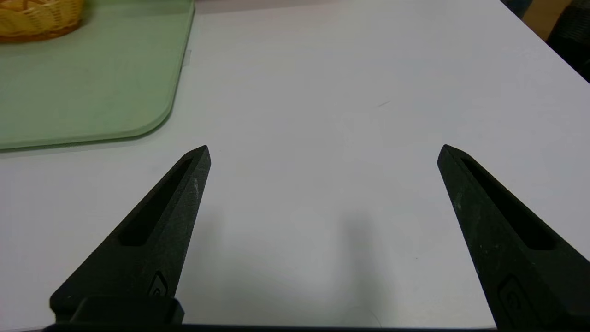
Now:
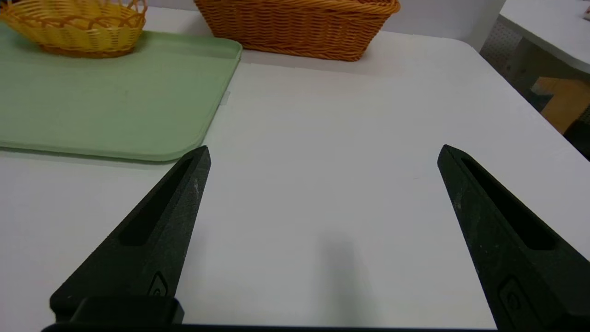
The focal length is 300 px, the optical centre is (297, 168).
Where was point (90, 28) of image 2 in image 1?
[26, 8]
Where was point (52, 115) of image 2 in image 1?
[18, 111]
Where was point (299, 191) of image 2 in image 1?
[272, 139]
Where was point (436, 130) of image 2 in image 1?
[404, 51]
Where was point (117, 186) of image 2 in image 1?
[100, 167]
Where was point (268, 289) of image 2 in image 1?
[256, 233]
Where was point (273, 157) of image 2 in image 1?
[243, 110]
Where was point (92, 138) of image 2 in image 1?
[64, 126]
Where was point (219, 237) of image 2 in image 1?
[204, 196]
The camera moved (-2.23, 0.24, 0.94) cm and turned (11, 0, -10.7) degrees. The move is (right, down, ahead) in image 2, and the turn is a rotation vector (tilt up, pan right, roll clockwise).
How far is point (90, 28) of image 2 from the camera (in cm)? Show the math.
In image 1: (26, 8)
Lens distortion: small
Without the rotation = (26, 8) rotated by (-11, 0, 10.7) degrees = (77, 34)
Parallax in x = 77 − 90 = -13 px
Pixels from centre = 77 − 297 = -220 px
Depth = (focal length × move right − pixels from centre × move ahead) ÷ parallax = (300 × (-2.23) − (-220) × 0.94) ÷ (-13) = (-669 − (-206.8)) ÷ (-13) = -462.2 ÷ (-13) = 35.6 cm
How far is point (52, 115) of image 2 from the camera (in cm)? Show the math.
In image 1: (18, 111)
Lens distortion: small
Without the rotation = (18, 111) rotated by (-11, 0, 10.7) degrees = (37, 120)
Parallax in x = 37 − 52 = -15 px
Pixels from centre = 37 − 297 = -260 px
Depth = (focal length × move right − pixels from centre × move ahead) ÷ parallax = (300 × (-2.23) − (-260) × 0.94) ÷ (-15) = (-669 − (-244.4)) ÷ (-15) = -424.6 ÷ (-15) = 28.3 cm
